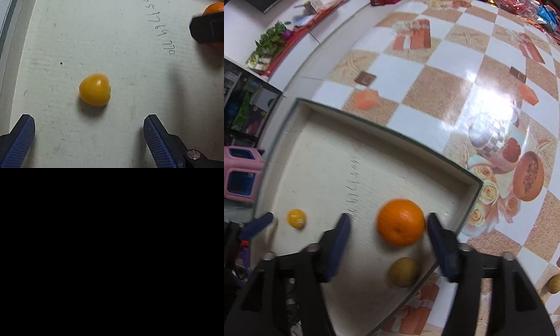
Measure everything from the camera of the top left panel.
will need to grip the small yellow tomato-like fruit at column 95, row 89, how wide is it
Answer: 2.1 cm.
